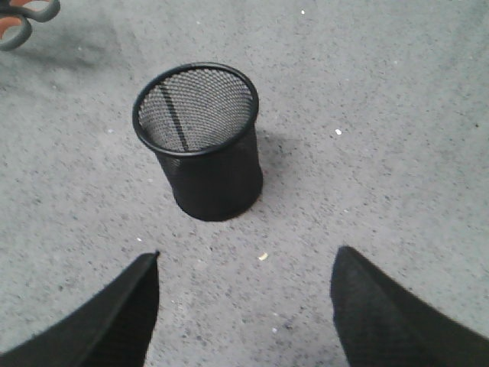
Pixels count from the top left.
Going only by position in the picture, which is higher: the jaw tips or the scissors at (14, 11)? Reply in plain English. The scissors at (14, 11) is higher in the picture.
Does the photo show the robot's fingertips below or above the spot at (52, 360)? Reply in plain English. The robot's fingertips appear above the spot at (52, 360) in the photo.
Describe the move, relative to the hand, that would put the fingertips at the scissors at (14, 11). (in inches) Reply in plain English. 9.2 inches left, 3.6 inches up and 12.6 inches forward, gripper frame.
